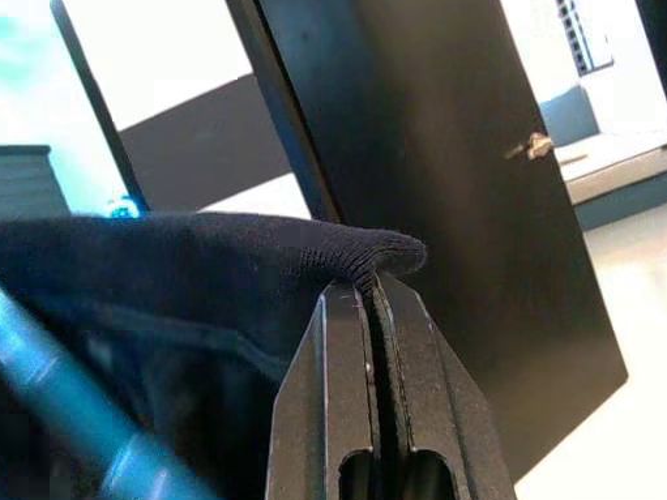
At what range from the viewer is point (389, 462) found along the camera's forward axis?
67 millimetres

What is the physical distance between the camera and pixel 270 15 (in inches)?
38.40

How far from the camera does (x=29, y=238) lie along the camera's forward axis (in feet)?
0.537

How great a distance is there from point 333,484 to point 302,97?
1004 millimetres

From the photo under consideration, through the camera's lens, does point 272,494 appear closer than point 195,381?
Yes

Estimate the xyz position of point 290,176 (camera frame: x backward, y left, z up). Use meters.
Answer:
(-1.016, 0.085, 0.144)

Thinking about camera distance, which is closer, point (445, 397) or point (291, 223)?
point (445, 397)

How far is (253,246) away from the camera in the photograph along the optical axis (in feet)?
0.386

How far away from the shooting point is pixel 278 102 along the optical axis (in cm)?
97.8

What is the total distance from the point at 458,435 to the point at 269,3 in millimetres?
1042

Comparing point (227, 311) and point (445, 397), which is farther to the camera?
point (227, 311)

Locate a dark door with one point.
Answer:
(452, 148)

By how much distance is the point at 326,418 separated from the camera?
7.0 centimetres

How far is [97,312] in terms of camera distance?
156mm

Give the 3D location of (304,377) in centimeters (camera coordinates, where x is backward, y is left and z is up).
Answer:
(-7.7, 0.4, -1.8)

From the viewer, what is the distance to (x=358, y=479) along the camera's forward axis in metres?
0.066

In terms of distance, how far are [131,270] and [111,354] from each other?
2.8 cm
